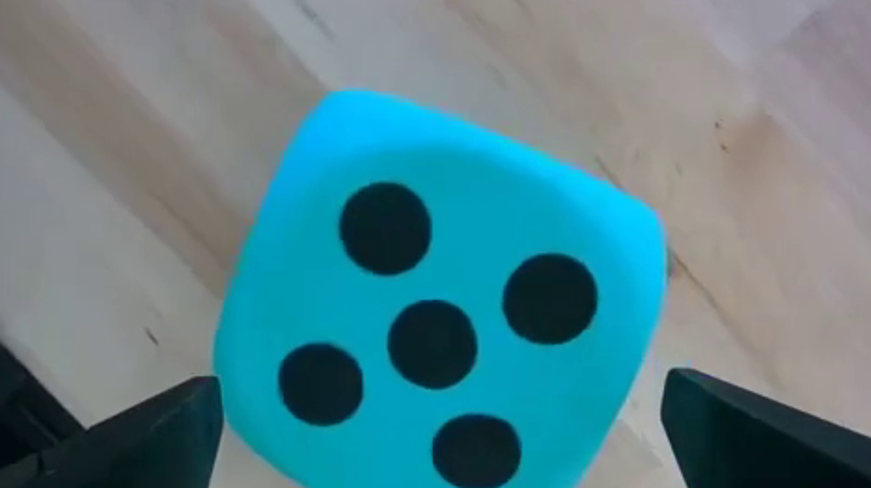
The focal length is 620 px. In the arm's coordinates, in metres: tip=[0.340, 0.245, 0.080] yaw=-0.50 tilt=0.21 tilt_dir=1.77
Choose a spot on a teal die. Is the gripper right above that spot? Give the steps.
Teal die: pixel (431, 347)
Where the gripper would land: (462, 389)
Offset right in the picture ≈ -0.006 m
Offset up in the picture ≈ 0.008 m
Picture right, in the arm's axes = (cos(yaw), sin(yaw)) = (cos(-0.50), sin(-0.50)) = (0.878, -0.479)
Picture up, in the arm's axes = (-sin(yaw), cos(yaw)) = (0.479, 0.878)
Move = offset right × picture right + offset up × picture up = -0.006 × (0.878, -0.479) + 0.008 × (0.479, 0.878) = (-0.001, 0.010) m
Target = tip + move = (0.340, 0.245) + (-0.001, 0.010) = (0.339, 0.255) m
Length of the move = √((-0.001)² + 0.010²) = 0.010 m
Lined up (within 0.02 m)? 0.010 < 0.02, so yes
